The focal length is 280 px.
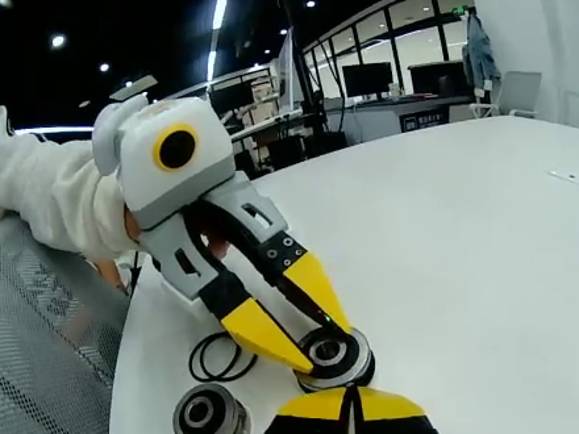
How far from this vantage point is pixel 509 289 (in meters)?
0.135

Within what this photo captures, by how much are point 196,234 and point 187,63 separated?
206.33 inches

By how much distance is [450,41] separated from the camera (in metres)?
2.566

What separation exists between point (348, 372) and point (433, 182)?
0.298m

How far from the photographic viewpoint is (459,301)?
0.478ft

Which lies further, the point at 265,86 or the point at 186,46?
the point at 265,86

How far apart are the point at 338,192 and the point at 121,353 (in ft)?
1.089

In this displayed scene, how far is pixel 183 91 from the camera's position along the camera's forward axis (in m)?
4.836

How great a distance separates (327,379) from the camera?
0.372ft

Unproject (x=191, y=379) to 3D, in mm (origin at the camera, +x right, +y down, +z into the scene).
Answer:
(-72, 106, 159)

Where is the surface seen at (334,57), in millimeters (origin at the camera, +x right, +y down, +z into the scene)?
(670, -2948, 4463)

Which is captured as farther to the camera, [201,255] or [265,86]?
[265,86]

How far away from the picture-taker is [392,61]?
3622mm

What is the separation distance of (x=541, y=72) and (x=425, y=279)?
93.21 inches

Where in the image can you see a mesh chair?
[3, 368]

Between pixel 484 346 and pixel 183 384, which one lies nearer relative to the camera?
pixel 484 346

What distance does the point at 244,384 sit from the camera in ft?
0.473

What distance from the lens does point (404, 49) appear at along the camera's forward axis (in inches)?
130.68
